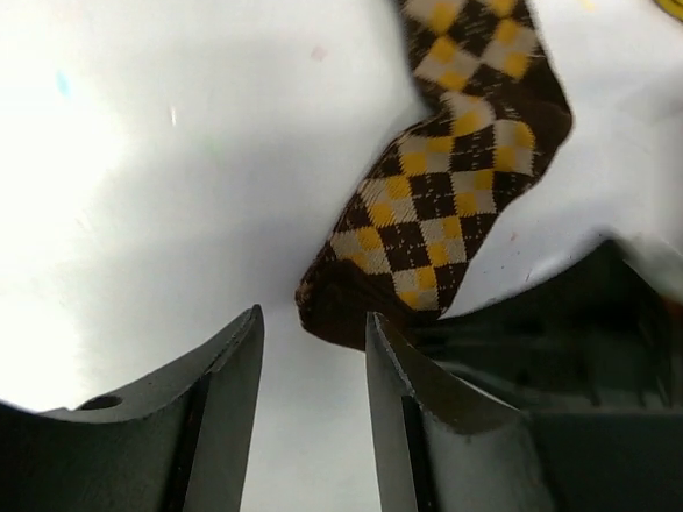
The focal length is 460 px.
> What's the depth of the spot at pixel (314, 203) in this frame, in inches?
Around 8.5 in.
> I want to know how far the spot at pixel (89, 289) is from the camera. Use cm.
Looks like 18.2 cm.
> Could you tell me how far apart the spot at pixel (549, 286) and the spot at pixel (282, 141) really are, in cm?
Best guess: 12.5 cm.
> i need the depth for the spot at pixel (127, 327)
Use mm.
It's roughly 190 mm from the lens.
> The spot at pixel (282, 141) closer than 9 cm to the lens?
no
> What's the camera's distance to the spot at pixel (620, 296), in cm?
I'd say 12.7 cm.
